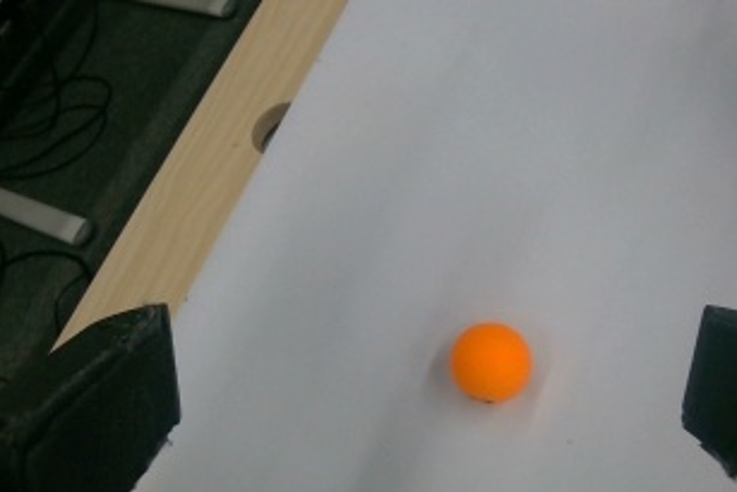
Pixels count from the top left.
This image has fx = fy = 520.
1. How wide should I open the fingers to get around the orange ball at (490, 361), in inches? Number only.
1.4
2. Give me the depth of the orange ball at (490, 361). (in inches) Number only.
9.8
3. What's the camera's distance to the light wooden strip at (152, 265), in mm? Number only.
384
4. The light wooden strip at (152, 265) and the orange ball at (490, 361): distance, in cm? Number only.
26.5
